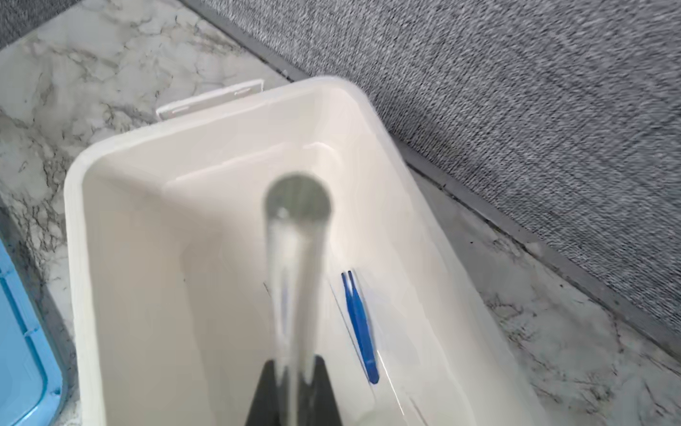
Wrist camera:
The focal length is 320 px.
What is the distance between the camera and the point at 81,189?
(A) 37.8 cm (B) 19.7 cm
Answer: B
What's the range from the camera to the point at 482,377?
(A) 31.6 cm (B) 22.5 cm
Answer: B
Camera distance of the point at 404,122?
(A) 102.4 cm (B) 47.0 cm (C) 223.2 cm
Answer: B
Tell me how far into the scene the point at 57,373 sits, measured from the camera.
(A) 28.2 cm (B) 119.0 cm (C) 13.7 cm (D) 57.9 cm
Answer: A
